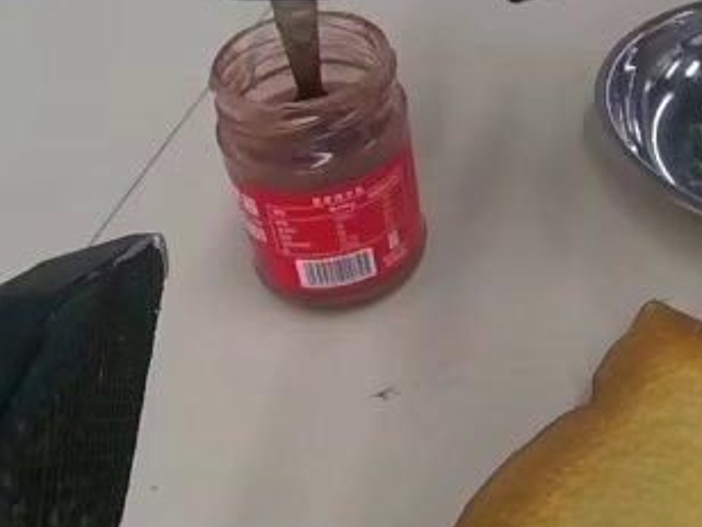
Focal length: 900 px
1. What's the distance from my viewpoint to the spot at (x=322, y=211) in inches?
Approximately 9.5 inches.
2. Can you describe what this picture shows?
An open jar with a red label and a utensil in it stands on a pale surface, with a piece of bread, part of a shiny metal bowl and a dark gripper finger at the edges.
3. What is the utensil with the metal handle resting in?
It is resting in the open glass jar.
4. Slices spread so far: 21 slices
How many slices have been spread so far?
21 slices have been spread so far.
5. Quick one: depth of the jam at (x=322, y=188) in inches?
Depth: 9.3 inches.
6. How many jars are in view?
One jar
